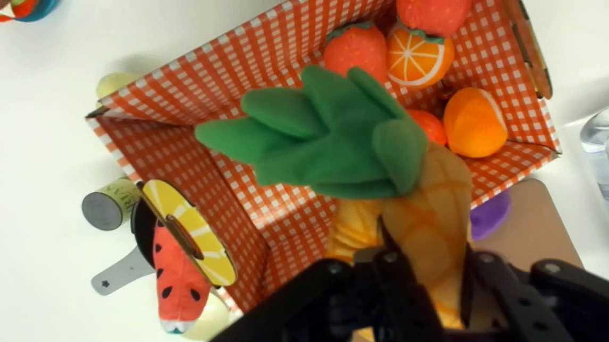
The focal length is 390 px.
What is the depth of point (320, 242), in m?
0.329
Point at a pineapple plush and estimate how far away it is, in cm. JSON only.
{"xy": [327, 136], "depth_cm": 14.9}
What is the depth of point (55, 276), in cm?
51.7
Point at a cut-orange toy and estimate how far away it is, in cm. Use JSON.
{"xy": [419, 53], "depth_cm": 29.6}
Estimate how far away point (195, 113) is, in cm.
30.7
